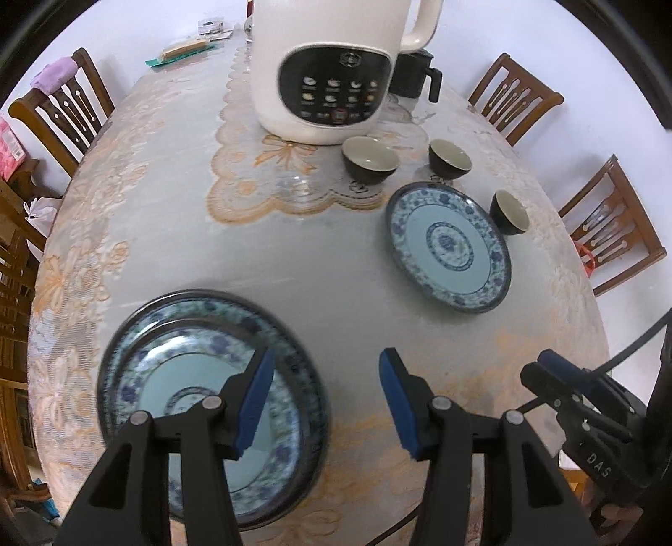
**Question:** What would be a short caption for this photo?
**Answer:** Robot gripper over a dining table

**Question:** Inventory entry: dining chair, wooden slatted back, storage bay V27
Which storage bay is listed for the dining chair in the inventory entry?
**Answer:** Bay V27

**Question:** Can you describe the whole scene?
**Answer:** A gripper with blue-tipped jaws reaches over a table covered with a patterned cloth. On the table are patterned plates, three small cups and a cream appliance with a dark control panel. Wooden chairs stand around the table on a pale floor.

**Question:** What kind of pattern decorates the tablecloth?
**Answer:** A floral pattern

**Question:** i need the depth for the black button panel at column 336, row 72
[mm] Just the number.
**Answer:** 168

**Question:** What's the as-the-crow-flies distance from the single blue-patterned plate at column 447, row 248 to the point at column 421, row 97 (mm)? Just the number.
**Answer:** 380

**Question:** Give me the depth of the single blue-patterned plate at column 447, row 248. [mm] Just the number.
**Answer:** 227

